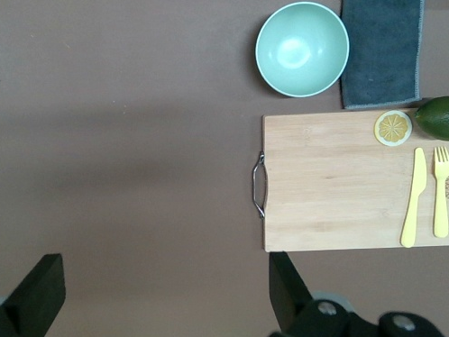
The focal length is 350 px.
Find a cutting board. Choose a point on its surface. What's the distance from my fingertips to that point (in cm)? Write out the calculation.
Where the fingertips would meet: at (167, 258), depth ≈ 16.4 cm
Cutting board: at (339, 186), depth ≈ 57.4 cm
Forward = object depth - fingertip depth = 57.4 - 16.4 = 41.0 cm
Right of the fingertips ≈ 25.7 cm
Down from the fingertips ≈ 3.1 cm
Distance = sqrt(forward^2 + right^2 + down^2) = sqrt(41.0^2 + 25.7^2 + 3.1^2) = 48.5 cm
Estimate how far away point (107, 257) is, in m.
0.61
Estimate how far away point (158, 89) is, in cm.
56.1
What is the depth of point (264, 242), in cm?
60.0
